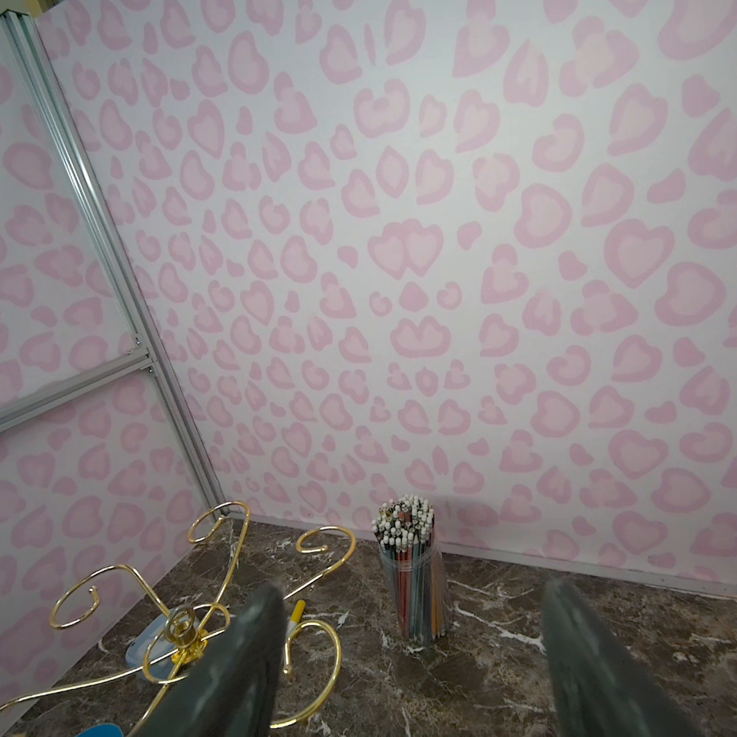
Operator: The gold rack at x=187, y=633, left of the hand or right of it?
A) right B) left
Robot: B) left
Operator: up/down in my cam frame to face the gold rack
A) up B) down
Robot: B) down
Operator: How much more must the gripper move forward for its fingers to be level with the gold rack?
A) 6 centimetres B) 12 centimetres C) 27 centimetres
Robot: B) 12 centimetres
